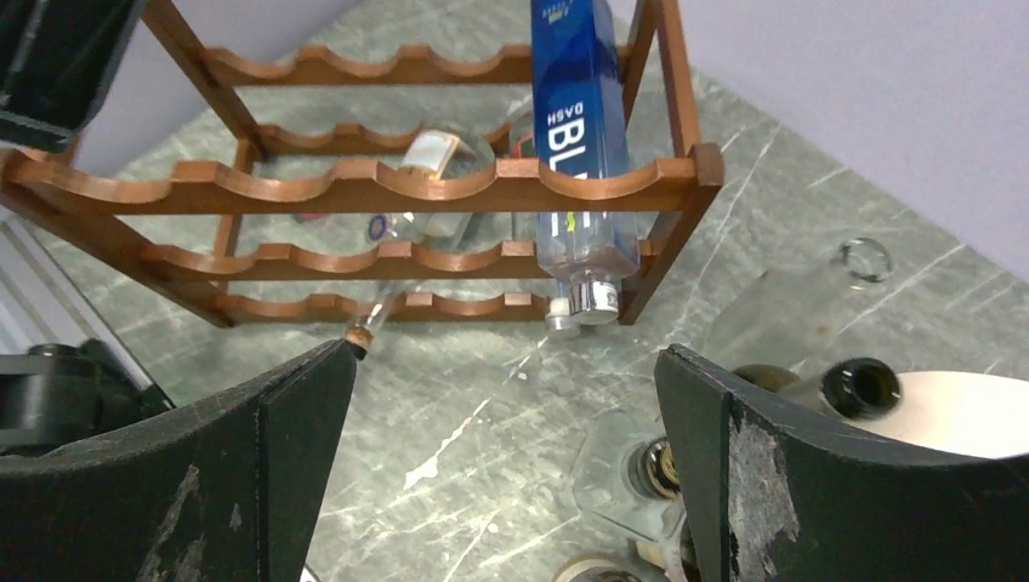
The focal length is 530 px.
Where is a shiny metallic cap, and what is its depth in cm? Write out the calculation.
Position in the image: (595, 296)
Opposite edges: (570, 303), (618, 303)
Size in the image = 618 - 570 = 48 px
Real size ≈ 3.3 cm
Depth = focal length × real size / size in the image = 530 × 3.3 / 48 = 36.4 cm
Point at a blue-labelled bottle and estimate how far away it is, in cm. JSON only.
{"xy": [587, 251], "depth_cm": 36.3}
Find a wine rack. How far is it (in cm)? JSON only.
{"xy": [69, 200], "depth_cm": 32.0}
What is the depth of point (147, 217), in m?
0.59
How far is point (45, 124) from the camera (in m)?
0.17
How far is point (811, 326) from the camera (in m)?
0.34
